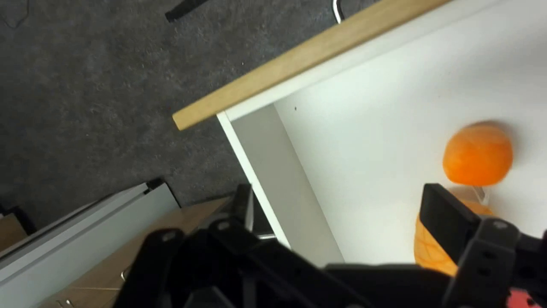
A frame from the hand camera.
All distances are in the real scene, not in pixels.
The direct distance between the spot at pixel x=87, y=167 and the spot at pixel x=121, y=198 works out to 0.8 metres.
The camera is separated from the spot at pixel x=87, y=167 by 2.2 metres.
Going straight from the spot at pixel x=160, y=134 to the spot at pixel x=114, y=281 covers 0.8 metres.
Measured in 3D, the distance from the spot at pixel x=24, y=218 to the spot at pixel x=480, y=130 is 4.0 metres.
